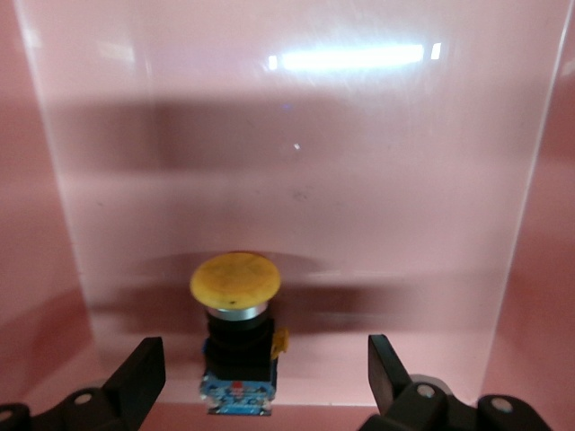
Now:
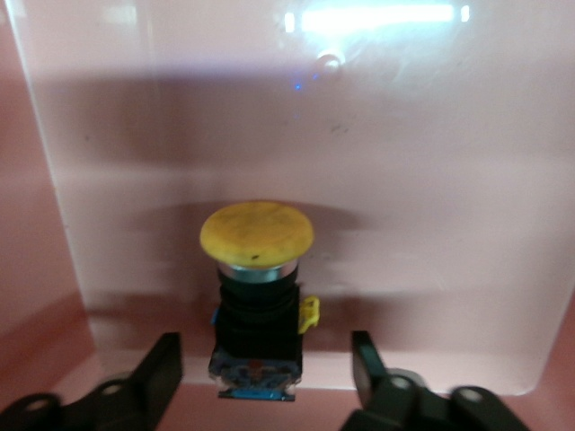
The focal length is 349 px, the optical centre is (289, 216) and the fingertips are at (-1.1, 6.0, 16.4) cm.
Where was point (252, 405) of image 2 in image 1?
[236, 419]
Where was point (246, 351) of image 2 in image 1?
[229, 375]
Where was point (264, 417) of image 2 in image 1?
[247, 429]
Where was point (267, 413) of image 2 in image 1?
[249, 426]
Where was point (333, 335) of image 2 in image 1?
[300, 361]
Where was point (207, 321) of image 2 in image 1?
[198, 349]
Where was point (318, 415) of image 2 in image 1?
[291, 427]
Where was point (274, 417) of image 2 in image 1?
[254, 430]
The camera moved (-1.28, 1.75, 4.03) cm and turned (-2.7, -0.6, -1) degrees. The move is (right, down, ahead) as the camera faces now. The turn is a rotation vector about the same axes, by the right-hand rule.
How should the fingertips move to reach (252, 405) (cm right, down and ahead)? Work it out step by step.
Match in image 1: (236, 419)
Lens distortion: small
Without the rotation = (236, 419) rotated by (2.7, 0.6, 1) degrees = (238, 396)
Parallax in x = 238 − 252 = -14 px
Pixels from centre = 238 − 289 = -51 px
Depth = (focal length × move right − pixels from centre × move ahead) ÷ parallax = (349 × (-1.28) − (-51) × 4.03) ÷ (-14) = (-446.72 − (-205.53)) ÷ (-14) = -241.19 ÷ (-14) = 17.2 cm
Right of the camera = (x − centre x) × depth ÷ focal length = (252 − 289) × 17.2 ÷ 349 = -1.8 cm
Down from the camera = (y − centre y) × depth ÷ focal length = (405 − 216) × 17.2 ÷ 349 = 9.3 cm
From the fingertips = (right, down, depth) − fingertips = (-1.8, 9.3, 17.2) − (-1.1, 6.0, 16.4) = (-0.7, 3.3, 0.8) cm
Between the fingers? no
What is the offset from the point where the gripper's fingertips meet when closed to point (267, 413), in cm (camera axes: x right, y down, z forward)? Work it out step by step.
Match in image 1: (249, 426)
Lens distortion: small
Without the rotation = (249, 426) rotated by (2.7, 0.6, 1) degrees = (250, 403)
Parallax in x = 250 − 267 = -17 px
Pixels from centre = 250 − 289 = -39 px
Depth = (focal length × move right − pixels from centre × move ahead) ÷ parallax = (349 × (-1.28) − (-39) × 4.03) ÷ (-17) = (-446.72 − (-157.17)) ÷ (-17) = -289.55 ÷ (-17) = 17.0 cm
Right of the camera = (x − centre x) × depth ÷ focal length = (267 − 289) × 17.0 ÷ 349 = -1.1 cm
Down from the camera = (y − centre y) × depth ÷ focal length = (413 − 216) × 17.0 ÷ 349 = 9.6 cm
From the fingertips = (right, down, depth) − fingertips = (-1.1, 9.6, 17.0) − (-1.1, 6.0, 16.4) = (0.0, 3.6, 0.6) cm
Between the fingers? no
